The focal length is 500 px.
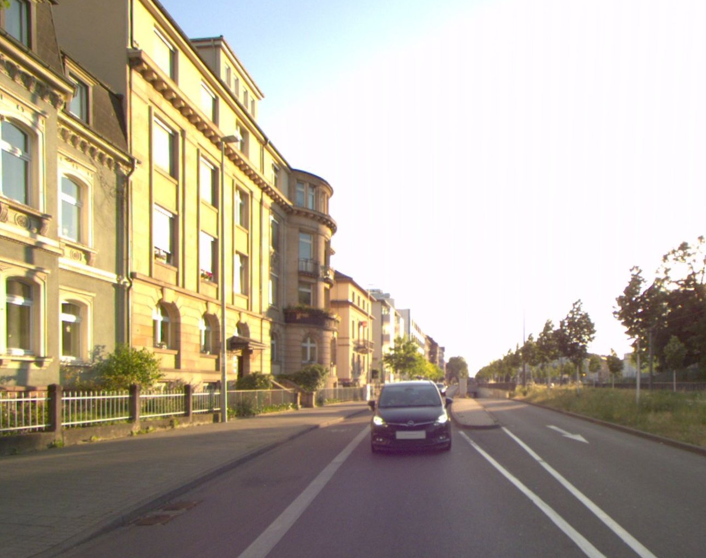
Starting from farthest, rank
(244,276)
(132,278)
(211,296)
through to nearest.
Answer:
1. (244,276)
2. (211,296)
3. (132,278)

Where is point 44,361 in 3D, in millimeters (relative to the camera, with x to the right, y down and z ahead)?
(-7996, 2316, 14360)

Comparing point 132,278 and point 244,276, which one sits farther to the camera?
point 244,276

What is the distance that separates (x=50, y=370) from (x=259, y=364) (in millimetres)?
16566

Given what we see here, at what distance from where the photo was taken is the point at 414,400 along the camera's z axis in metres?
13.0

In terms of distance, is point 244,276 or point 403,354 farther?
point 403,354

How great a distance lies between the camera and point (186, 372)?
908 inches

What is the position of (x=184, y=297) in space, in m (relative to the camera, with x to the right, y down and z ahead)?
(-7.16, 1.03, 23.56)

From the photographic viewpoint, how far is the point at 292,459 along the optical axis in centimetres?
1113

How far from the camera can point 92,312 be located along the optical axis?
1820 cm

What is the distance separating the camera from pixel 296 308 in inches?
1403

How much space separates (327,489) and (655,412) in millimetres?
13904

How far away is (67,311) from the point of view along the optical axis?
20.4 metres

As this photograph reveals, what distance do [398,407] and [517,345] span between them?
161 feet

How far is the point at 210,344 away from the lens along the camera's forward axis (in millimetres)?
26393

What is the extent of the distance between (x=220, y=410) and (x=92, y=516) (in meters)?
12.1

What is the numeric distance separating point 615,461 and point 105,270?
17.5 m

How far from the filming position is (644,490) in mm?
6328

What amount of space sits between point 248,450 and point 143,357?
27.0 ft

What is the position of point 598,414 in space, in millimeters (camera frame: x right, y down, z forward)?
(9896, 5314, 18298)

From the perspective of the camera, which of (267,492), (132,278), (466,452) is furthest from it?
(132,278)

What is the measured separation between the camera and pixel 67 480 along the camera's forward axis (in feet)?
27.6
